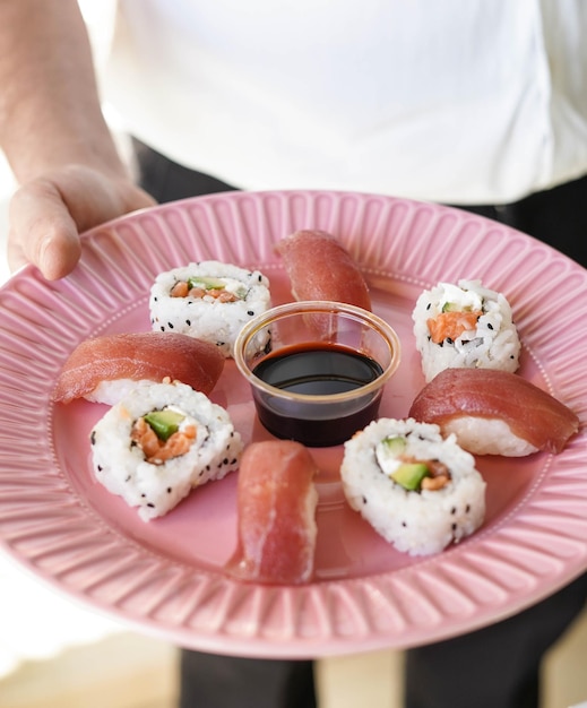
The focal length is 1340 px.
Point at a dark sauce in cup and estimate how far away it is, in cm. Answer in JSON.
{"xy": [317, 382], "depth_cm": 48.4}
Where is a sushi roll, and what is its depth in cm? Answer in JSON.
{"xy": [163, 446], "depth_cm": 45.7}
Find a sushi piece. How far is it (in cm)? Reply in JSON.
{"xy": [136, 365], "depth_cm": 48.1}
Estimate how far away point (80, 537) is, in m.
0.43
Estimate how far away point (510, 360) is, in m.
0.50
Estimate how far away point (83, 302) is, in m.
0.53
